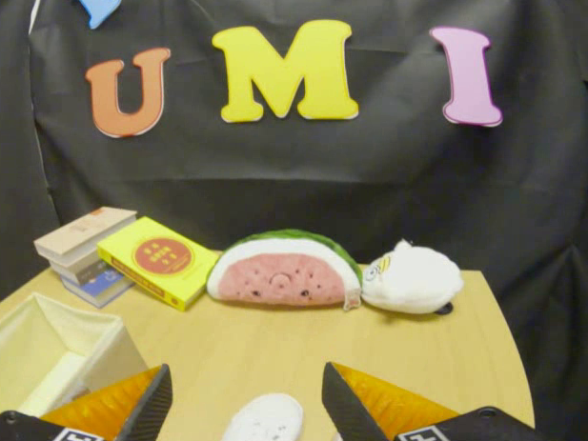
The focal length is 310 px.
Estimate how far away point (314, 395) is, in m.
0.373
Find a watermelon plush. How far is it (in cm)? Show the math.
Location: (285, 268)
Edge pixels: (215, 263), (359, 271)
Apparent size = sqrt((359 - 215)^2 + (271 - 263)^2) = 144 px
True size: about 27.7 cm
Depth = focal length * true size / apparent size = 310 * 27.7 / 144 = 59.6 cm
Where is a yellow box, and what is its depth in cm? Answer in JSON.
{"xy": [166, 263], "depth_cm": 64.2}
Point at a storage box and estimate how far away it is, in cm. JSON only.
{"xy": [56, 351], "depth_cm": 42.7}
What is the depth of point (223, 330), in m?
0.530
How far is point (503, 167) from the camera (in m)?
0.596
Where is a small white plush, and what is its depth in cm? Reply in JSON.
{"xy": [412, 277], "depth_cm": 47.1}
